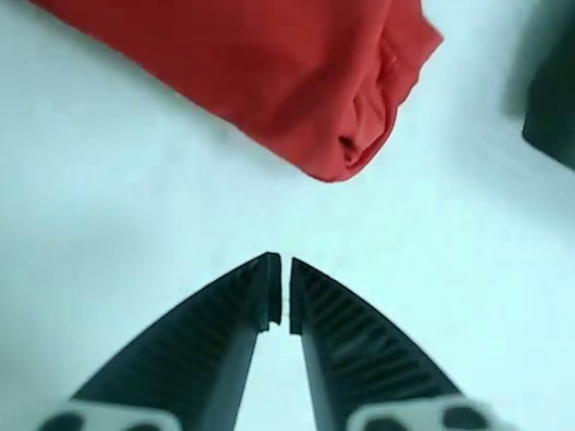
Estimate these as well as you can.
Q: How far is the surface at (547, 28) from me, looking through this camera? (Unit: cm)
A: 17.1
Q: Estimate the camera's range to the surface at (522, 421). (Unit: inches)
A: 8.3
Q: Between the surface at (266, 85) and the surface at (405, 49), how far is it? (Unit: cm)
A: 5.0
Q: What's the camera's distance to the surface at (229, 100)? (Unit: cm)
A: 16.6
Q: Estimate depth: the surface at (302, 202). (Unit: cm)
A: 18.1
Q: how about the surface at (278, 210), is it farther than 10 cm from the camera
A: Yes
